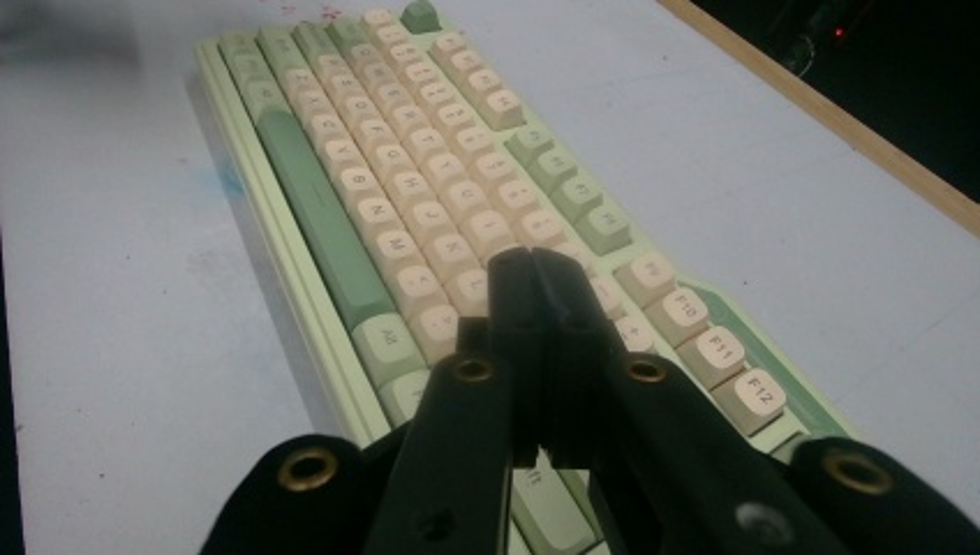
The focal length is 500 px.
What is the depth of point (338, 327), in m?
0.170
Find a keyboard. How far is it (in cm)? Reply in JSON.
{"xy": [410, 174], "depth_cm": 21.3}
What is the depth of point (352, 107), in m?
0.234
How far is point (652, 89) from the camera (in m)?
0.369
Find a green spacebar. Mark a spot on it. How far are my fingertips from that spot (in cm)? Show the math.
Where the fingertips would meet: pixel (528, 306), depth ~ 11.2 cm
Green spacebar: pixel (347, 271), depth ~ 17.9 cm
Forward = object depth - fingertip depth = 17.9 - 11.2 = 6.7 cm
Right of the fingertips ~ -5.9 cm
Down from the fingertips ~ -0.8 cm
Distance = sqrt(forward**2 + right**2 + down**2) = sqrt(6.7**2 + (-5.9)**2 + (-0.8)**2) = 9.0 cm
